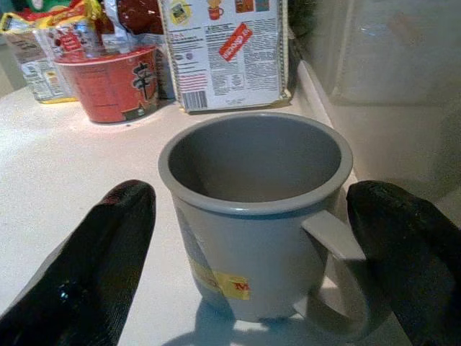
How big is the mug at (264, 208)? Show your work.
Actual size ≈ 10.0 cm
Edge pixels: (245, 113), (286, 317)
Apparent size = √((286 - 245)² + (317 - 113)²) = 208 px
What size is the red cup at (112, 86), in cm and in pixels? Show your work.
Actual size ≈ 9.9 cm
Edge pixels: (73, 90), (155, 82)
Apparent size = √((155 - 73)² + (90 - 82)²) = 82 px
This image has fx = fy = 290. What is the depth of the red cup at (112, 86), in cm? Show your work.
Distance from the camera = focal length × actual size / apparent size = 290 × 9.9 / 82 = 35.0 cm
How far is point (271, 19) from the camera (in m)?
0.306
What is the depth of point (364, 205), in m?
0.090
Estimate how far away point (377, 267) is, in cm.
8.3
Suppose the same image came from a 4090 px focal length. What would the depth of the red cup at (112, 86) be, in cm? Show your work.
Distance from the camera = focal length × actual size / apparent size = 4090 × 9.9 / 82 = 493.8 cm
